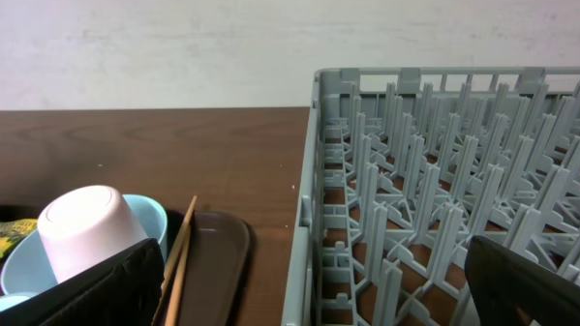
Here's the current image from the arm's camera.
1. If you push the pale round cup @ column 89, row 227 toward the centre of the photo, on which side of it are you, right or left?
left
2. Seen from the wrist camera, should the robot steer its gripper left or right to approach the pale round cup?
left
